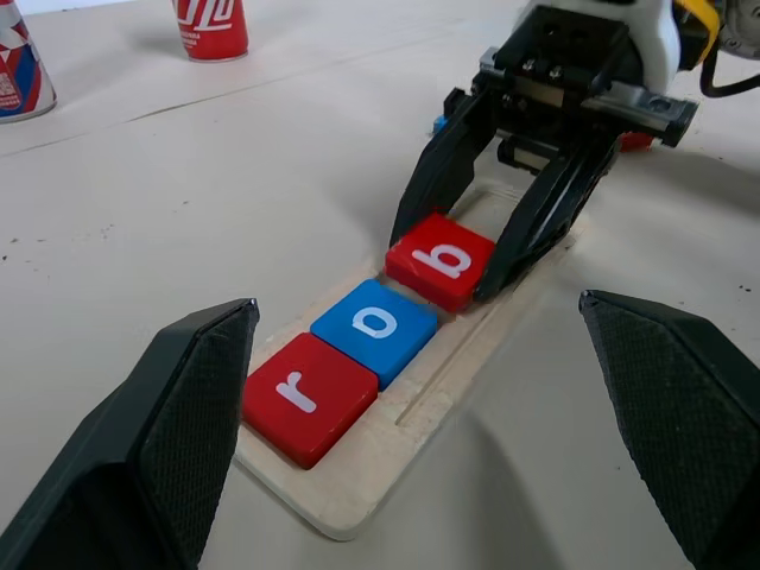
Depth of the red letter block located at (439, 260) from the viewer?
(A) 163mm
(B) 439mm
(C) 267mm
(A)
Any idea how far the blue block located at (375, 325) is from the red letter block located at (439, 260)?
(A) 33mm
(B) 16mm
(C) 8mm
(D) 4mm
(A)
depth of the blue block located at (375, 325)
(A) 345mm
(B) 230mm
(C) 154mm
(C)
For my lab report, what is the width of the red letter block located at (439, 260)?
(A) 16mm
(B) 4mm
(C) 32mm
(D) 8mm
(C)
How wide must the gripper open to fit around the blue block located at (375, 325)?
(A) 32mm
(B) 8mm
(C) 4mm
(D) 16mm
(A)
